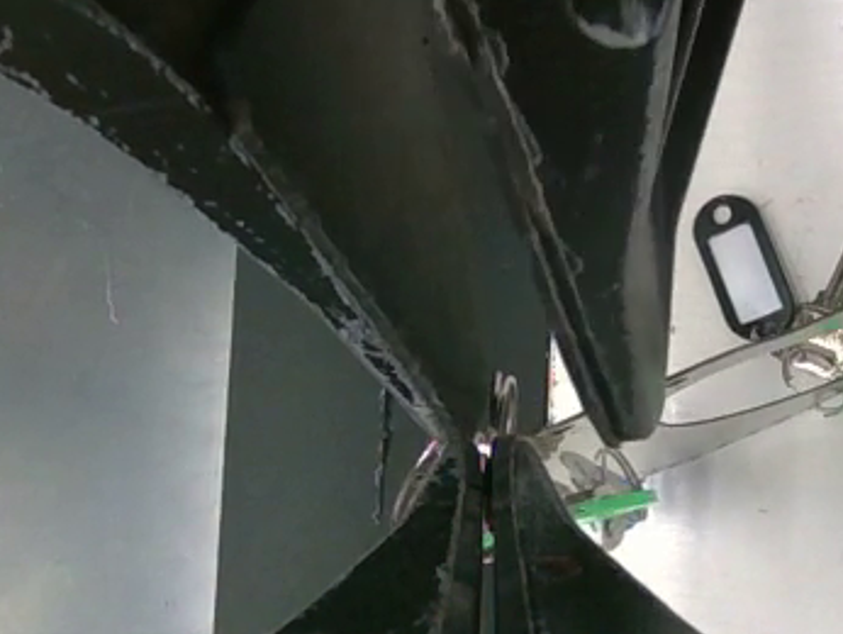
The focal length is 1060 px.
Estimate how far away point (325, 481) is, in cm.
38.3
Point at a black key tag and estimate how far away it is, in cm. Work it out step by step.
Pixel: (729, 232)
Opposite edges: (717, 199), (770, 335)
Apparent size = sqrt((770 - 717)^2 + (335 - 199)^2) = 146 px
Actual size ≈ 4.7 cm
Depth = focal length * actual size / apparent size = 1060 * 4.7 / 146 = 34.1 cm
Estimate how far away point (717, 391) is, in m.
0.331
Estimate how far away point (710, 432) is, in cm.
33.2
